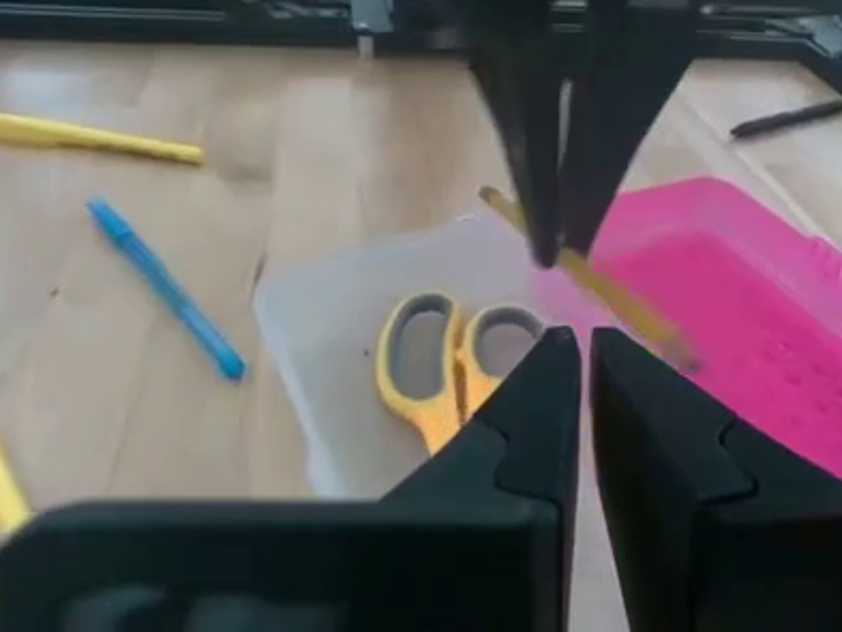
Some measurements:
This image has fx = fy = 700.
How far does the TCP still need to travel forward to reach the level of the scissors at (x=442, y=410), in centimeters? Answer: 13.6 centimeters
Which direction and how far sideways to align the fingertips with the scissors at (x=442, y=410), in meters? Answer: left by 0.042 meters
